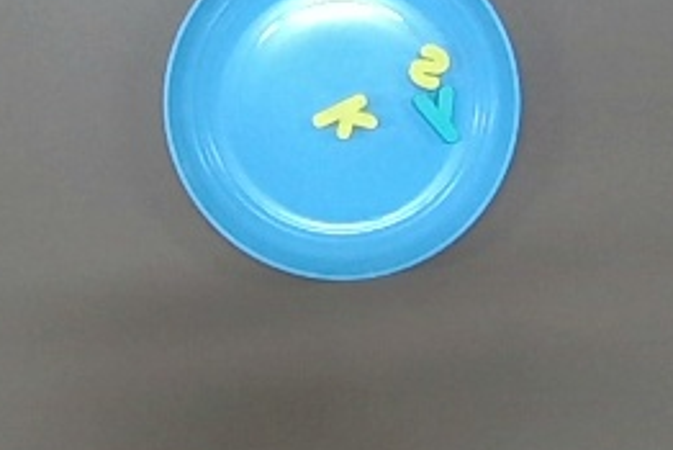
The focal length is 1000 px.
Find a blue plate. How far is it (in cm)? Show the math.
Position in the image: (345, 68)
Opposite edges: (165, 102), (520, 102)
Size in the image = 520 - 165 = 355 px
Actual size ≈ 19.7 cm
Distance = focal length · actual size / size in the image = 1000 · 19.7 / 355 = 55.5 cm
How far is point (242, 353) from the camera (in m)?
0.588
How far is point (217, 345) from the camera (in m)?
0.588
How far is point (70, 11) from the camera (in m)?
0.575
